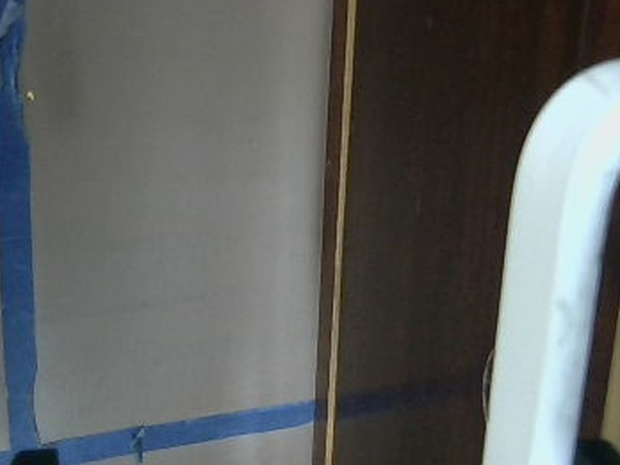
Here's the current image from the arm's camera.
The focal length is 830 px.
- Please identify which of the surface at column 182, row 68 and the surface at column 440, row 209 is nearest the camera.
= surface at column 440, row 209
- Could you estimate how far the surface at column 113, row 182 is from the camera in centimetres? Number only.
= 25.2
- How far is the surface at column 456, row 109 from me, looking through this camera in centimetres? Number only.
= 20.3
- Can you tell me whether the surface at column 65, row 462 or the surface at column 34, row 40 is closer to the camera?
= surface at column 34, row 40
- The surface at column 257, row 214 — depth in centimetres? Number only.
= 27.5
